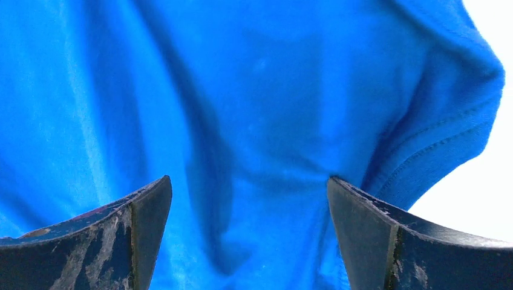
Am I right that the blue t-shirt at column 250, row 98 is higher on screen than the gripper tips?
yes
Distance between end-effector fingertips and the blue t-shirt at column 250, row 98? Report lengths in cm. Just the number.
4.7
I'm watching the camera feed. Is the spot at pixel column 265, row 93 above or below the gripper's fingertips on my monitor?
above
